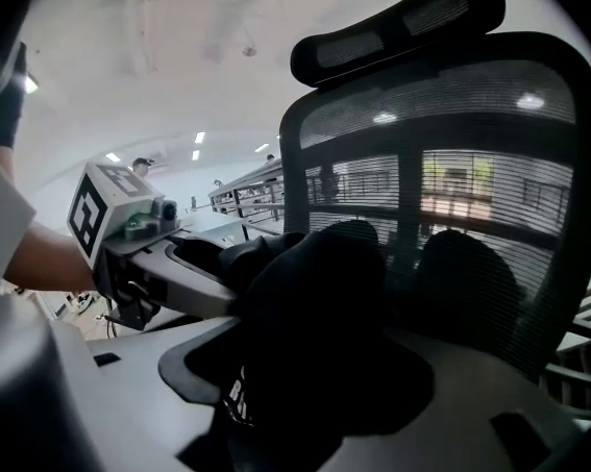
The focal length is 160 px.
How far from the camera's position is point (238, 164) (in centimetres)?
551.5

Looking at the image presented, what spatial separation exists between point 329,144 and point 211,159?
6.219m

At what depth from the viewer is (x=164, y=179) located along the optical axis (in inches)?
174.48

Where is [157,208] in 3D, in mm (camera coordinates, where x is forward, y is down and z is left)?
(118, -26, 128)

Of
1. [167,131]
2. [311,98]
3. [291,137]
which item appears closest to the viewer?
[311,98]

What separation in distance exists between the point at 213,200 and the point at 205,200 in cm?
343.1

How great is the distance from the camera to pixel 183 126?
2129 millimetres

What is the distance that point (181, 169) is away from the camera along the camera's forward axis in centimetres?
466.9

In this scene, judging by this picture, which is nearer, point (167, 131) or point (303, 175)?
point (303, 175)

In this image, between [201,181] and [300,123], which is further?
[201,181]

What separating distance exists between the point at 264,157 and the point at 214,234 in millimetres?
5540

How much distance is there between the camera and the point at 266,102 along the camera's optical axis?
8.968ft

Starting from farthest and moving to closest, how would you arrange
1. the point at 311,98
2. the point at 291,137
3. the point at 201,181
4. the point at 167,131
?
the point at 201,181 > the point at 167,131 > the point at 291,137 > the point at 311,98

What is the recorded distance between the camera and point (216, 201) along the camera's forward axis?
253.6cm

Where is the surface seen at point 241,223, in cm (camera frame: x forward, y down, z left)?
(86.3, -7.2, 30.6)

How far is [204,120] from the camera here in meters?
2.294

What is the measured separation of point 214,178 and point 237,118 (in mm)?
3270

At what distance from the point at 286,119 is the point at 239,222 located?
64.1cm

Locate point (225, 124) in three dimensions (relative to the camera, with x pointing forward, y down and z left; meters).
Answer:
(2.583, -2.195, 1.357)

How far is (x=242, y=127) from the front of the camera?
110.85 inches

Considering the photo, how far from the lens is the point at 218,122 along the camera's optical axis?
2.470 meters

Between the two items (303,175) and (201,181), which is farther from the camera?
(201,181)

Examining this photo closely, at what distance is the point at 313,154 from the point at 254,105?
3.549 m
